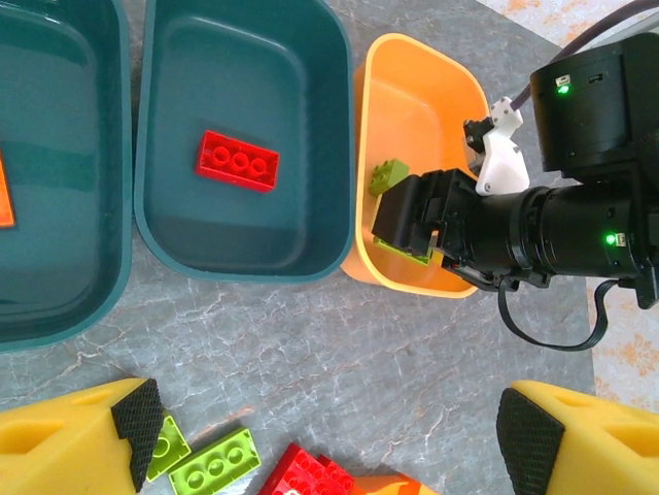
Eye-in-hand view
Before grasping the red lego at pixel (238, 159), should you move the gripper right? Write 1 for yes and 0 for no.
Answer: 0
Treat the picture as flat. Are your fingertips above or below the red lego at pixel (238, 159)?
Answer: below
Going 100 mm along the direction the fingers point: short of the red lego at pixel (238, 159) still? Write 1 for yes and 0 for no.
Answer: 1
